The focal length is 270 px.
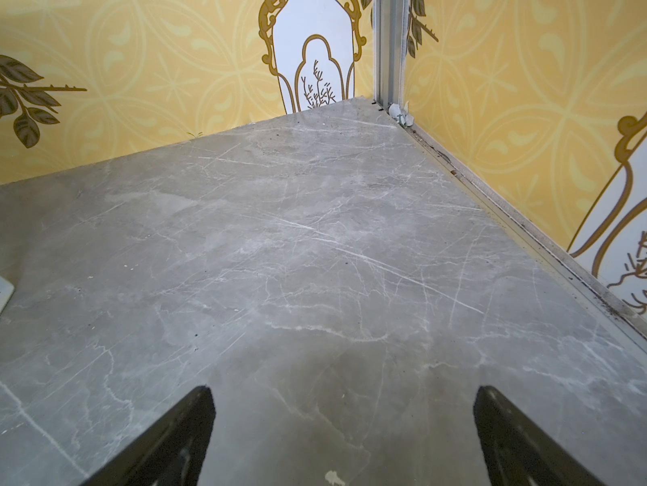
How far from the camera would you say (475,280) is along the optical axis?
0.204m

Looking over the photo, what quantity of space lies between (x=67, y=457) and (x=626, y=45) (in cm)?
43.8

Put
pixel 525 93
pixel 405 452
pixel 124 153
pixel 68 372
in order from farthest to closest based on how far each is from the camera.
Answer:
pixel 124 153 → pixel 525 93 → pixel 68 372 → pixel 405 452

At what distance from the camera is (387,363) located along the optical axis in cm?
17.1

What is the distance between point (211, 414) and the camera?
10.2 centimetres

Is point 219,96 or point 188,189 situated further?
point 219,96

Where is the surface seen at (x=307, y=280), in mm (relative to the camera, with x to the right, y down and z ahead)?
(-12, 29, 223)

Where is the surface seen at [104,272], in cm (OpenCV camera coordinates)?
(-19.8, 2.5, 26.0)

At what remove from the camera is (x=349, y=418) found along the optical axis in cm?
15.4

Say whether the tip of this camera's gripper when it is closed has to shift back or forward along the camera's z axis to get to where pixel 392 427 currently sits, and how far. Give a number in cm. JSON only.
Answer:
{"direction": "forward", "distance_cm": 5.3}

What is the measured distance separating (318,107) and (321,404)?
424 millimetres

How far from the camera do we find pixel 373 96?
0.461m

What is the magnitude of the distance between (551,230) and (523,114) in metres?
0.112

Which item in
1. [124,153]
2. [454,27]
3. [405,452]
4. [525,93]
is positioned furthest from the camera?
[124,153]

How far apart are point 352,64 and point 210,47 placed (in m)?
0.207

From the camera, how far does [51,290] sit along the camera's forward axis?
25.4cm

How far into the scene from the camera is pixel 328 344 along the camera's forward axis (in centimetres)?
18.5

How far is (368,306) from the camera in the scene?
0.200m

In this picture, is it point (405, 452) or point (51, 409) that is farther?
point (51, 409)

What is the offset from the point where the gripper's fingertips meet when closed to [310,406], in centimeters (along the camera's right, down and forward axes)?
(-1.3, 3.9, 6.7)

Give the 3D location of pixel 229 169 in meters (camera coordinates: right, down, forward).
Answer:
(-0.119, -0.088, 0.360)

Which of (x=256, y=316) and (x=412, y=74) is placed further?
(x=412, y=74)

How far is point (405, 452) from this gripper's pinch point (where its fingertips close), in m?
0.078

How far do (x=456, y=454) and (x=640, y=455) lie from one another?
0.290 ft

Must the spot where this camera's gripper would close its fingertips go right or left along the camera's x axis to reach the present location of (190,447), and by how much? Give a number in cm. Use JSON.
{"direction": "left", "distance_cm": 4.8}

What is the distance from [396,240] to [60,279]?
1.004ft

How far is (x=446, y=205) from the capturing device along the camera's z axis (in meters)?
0.267
